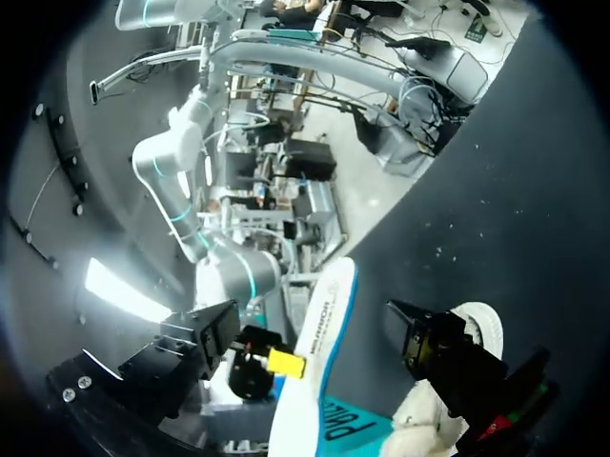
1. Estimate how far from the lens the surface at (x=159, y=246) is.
The depth of the surface at (x=159, y=246) is 330.8cm.
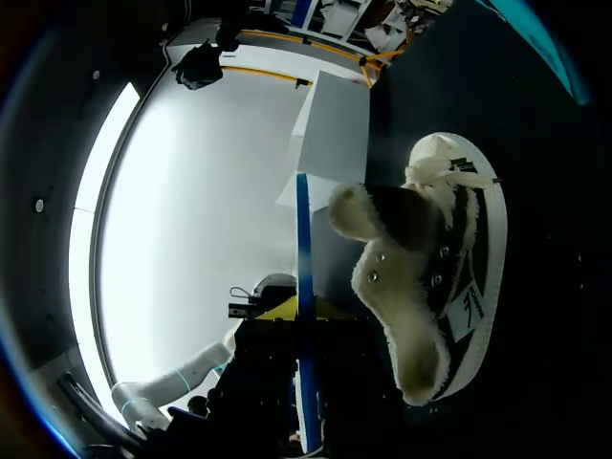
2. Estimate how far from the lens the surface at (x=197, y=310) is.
The depth of the surface at (x=197, y=310) is 134.8cm.
